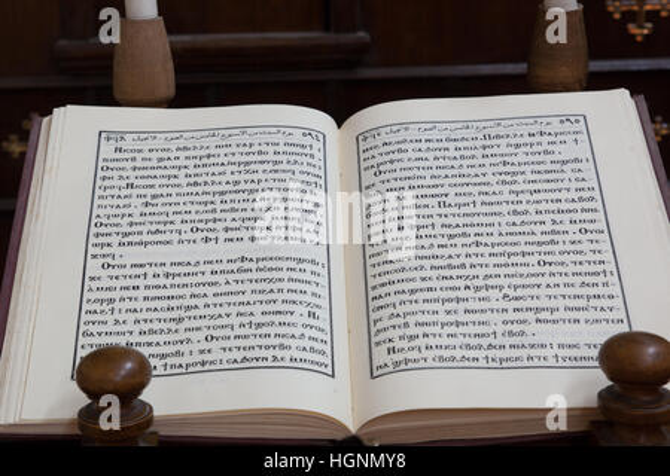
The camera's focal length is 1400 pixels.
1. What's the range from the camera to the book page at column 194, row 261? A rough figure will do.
~1.07 meters.
